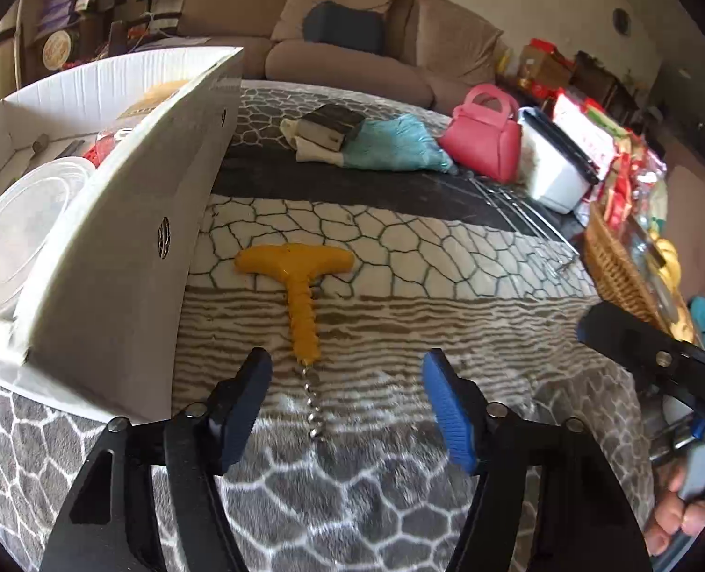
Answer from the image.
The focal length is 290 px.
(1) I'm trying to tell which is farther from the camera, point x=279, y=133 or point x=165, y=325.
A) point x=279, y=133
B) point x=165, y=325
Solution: A
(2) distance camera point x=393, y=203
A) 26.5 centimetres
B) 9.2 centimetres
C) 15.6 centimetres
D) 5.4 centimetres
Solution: A
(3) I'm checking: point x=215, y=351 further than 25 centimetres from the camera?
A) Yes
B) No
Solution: B
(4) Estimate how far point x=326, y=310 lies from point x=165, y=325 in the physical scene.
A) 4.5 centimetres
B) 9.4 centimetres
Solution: B
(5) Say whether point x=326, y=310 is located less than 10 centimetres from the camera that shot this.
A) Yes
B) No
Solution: B
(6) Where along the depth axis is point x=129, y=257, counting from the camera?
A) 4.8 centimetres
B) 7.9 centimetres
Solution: B
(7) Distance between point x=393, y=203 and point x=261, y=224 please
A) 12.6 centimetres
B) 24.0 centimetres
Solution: A
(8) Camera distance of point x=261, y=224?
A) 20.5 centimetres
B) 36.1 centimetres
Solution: A
